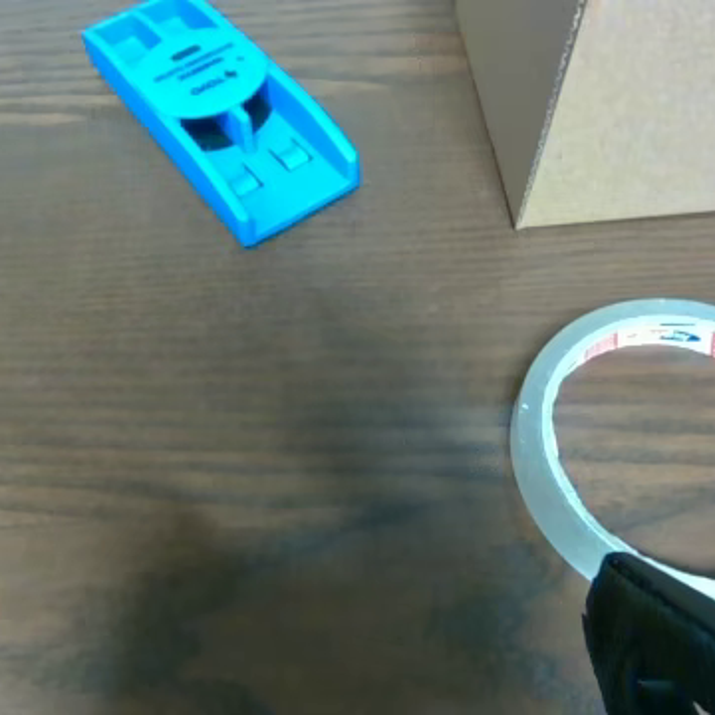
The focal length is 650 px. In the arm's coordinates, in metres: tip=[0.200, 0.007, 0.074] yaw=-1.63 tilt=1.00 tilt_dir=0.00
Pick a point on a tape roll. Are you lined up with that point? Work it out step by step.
Tape roll: pixel (702, 328)
Spot straight below the gripper: (308, 654)
Error right in the image ≈ 0.121 m
Error up in the image ≈ 0.086 m
Image right, in the arm's axes = (cos(yaw), sin(yaw)) = (cos(-1.63), sin(-1.63)) = (-0.059, -0.998)
Image up, in the arm's axes = (-sin(yaw), cos(yaw)) = (0.998, -0.059)
Move = error right · image right + error up · image up = 0.121 · (-0.059, -0.998) + 0.086 · (0.998, -0.059) = (0.079, -0.126) m
New position = tip + move = (0.200, 0.007) + (0.079, -0.126) = (0.279, -0.119) m
Distance to move = √(0.079² + (-0.126)²) = 0.149 m
Lined up (within 0.02 m)? 0.149 ≥ 0.02, so no
